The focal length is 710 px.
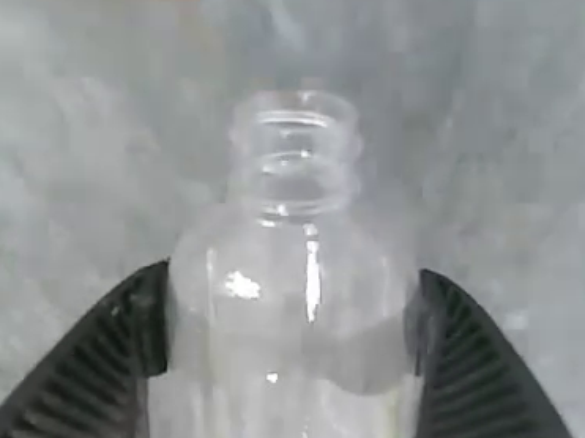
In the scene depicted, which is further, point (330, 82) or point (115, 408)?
point (330, 82)

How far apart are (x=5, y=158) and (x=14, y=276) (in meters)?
0.032

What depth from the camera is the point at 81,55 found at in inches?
7.20

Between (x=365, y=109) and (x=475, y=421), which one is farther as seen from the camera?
(x=365, y=109)

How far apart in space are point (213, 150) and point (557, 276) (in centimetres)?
11.2

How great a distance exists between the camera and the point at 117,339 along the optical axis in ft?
0.374

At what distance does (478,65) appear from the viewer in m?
0.199

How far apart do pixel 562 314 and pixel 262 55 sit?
0.122 metres

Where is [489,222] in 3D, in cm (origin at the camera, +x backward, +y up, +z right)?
(-21.1, -0.1, 5.9)

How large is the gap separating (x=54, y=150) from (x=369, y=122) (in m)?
0.085

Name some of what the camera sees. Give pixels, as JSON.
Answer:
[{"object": "clear bottle", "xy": [292, 194]}]

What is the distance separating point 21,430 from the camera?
9.2 centimetres

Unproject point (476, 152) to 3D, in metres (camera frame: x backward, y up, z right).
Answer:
(-0.205, 0.020, 0.054)

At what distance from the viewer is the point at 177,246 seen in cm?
19.7

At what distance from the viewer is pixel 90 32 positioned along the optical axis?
0.597ft

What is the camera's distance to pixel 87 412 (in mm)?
98

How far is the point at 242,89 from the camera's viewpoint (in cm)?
19.0
